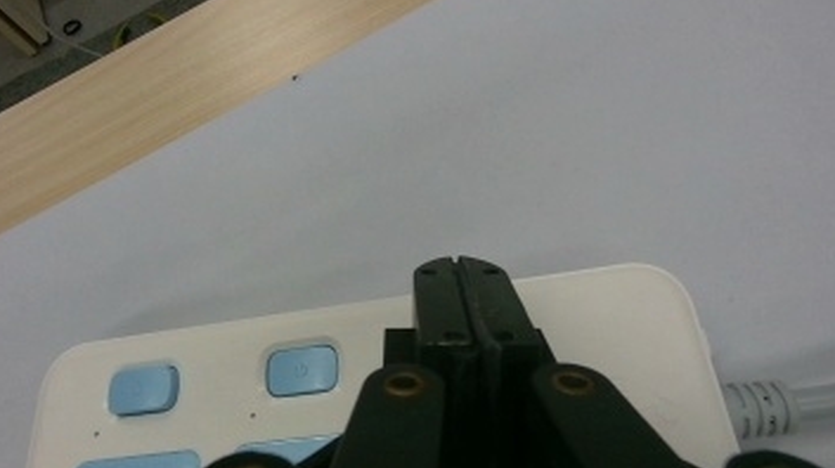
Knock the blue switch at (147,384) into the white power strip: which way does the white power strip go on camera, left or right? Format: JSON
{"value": "right"}
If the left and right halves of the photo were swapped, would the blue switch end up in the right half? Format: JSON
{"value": "yes"}
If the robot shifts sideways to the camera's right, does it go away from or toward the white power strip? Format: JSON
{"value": "toward"}
